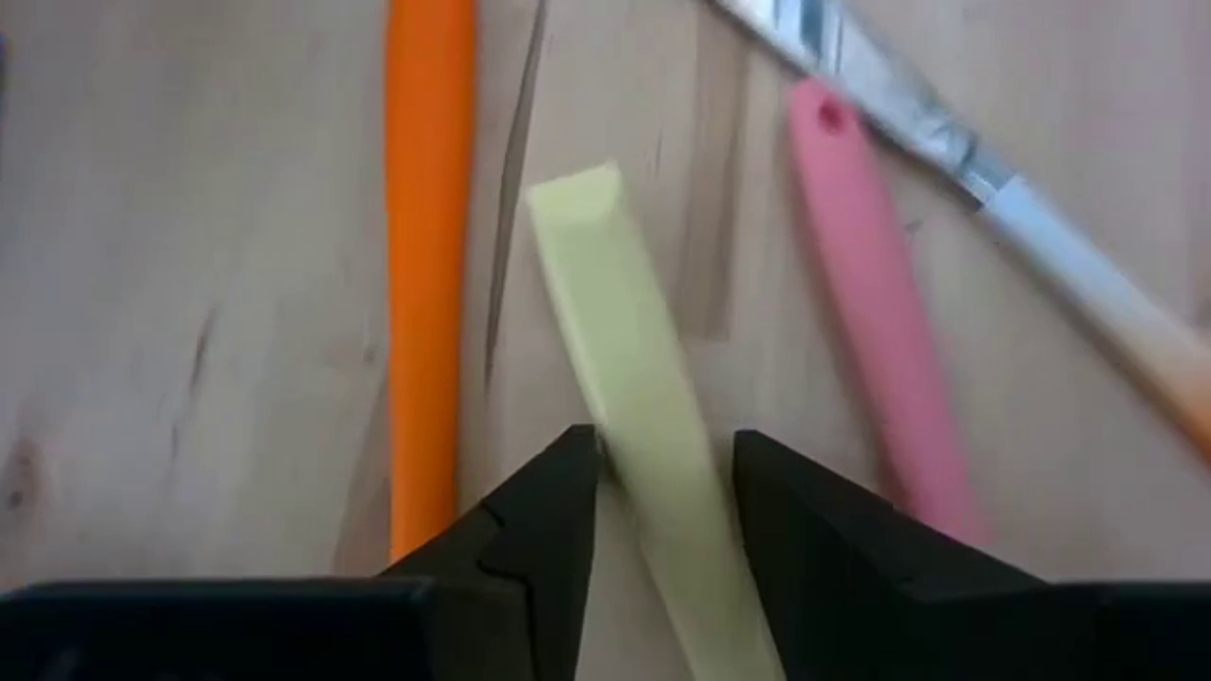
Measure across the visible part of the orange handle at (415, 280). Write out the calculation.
Actual size: about 1.3 cm
Edges: (388, 280), (462, 280)
Apparent size = 462 - 388 = 74 px
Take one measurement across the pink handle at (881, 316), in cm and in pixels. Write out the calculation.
Actual size: about 1.4 cm
Edges: (843, 330), (922, 303)
Apparent size = sqrt((922 - 843)^2 + (330 - 303)^2) = 83 px
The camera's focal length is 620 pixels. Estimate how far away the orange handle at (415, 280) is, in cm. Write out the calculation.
Depth = focal length * actual size / apparent size = 620 * 1.3 / 74 = 10.9 cm
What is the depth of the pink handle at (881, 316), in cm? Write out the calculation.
Depth = focal length * actual size / apparent size = 620 * 1.4 / 83 = 10.5 cm
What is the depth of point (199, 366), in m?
0.11
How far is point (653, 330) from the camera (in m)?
0.11
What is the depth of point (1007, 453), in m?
0.11
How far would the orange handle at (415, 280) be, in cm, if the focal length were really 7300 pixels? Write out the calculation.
Depth = focal length * actual size / apparent size = 7300 * 1.3 / 74 = 128.2 cm
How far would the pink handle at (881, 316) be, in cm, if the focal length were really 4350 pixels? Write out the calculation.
Depth = focal length * actual size / apparent size = 4350 * 1.4 / 83 = 73.4 cm
